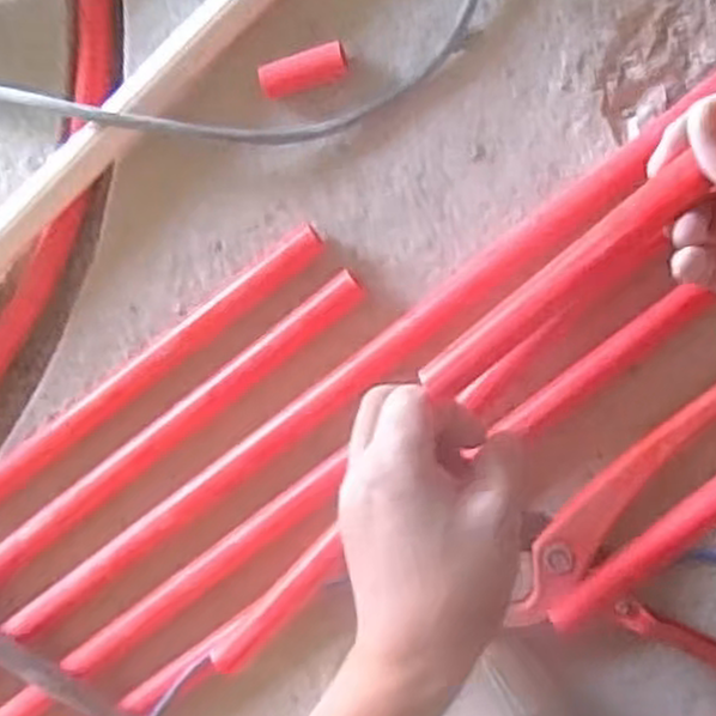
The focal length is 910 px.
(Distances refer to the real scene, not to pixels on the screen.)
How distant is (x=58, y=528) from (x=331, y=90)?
1.068ft

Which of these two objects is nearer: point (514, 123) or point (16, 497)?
point (514, 123)

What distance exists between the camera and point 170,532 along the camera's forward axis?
593 mm

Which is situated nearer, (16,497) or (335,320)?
(335,320)

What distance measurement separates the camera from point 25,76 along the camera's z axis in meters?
0.601

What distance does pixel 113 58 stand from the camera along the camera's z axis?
0.593 meters

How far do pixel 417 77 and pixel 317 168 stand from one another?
0.081 metres

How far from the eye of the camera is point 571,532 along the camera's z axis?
52.4 cm

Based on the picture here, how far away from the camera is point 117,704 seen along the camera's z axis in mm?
604

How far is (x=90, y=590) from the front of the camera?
1.971 feet

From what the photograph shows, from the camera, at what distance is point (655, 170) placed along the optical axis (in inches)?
15.93

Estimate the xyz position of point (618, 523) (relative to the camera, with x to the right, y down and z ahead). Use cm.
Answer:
(15.8, 9.9, 53.5)

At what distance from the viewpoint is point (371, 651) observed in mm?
393

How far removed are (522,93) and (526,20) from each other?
0.042 meters

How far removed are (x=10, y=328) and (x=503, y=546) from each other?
1.276ft

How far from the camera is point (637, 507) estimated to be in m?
0.534

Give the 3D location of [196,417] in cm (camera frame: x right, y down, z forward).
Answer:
(-9.7, 3.7, 58.3)

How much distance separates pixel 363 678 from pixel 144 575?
0.255m

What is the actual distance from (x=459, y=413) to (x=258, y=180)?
0.713 feet

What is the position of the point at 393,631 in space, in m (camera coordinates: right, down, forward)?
(0.017, 0.115, 0.387)
